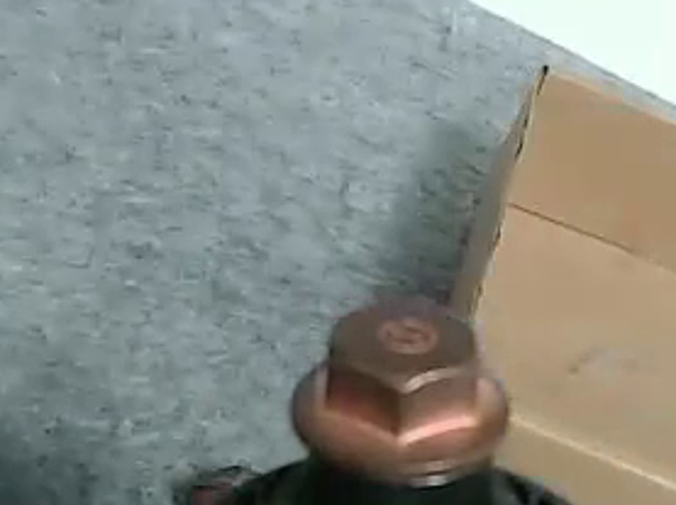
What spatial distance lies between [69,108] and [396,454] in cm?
24.2

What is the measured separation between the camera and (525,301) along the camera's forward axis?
12.58 inches

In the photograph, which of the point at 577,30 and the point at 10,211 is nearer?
the point at 10,211

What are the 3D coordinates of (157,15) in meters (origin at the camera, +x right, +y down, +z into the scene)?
(-0.060, -0.079, 0.378)

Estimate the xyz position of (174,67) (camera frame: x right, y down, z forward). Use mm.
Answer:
(-51, -59, 358)

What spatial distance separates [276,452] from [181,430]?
22 mm

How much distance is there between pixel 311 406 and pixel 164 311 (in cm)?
16.7

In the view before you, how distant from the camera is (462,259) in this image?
12.85 inches

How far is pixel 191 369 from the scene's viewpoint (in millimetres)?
264

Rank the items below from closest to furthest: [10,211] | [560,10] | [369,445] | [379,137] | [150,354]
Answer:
1. [369,445]
2. [150,354]
3. [10,211]
4. [379,137]
5. [560,10]

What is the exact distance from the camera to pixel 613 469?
211mm

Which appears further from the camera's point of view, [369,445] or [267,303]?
[267,303]

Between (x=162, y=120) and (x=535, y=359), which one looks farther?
(x=162, y=120)

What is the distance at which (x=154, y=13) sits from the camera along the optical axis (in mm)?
379

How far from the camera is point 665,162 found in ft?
1.075

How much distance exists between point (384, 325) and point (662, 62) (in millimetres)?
361

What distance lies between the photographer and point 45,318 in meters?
0.264

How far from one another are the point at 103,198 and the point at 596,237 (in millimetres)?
155

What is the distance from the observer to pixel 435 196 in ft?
1.139

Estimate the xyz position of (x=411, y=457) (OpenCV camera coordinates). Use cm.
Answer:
(0.7, 2.0, 10.8)

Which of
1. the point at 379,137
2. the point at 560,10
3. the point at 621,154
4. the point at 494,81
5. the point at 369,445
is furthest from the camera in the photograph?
the point at 560,10

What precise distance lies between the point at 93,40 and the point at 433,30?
136 mm

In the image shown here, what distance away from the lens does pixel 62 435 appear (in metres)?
0.241
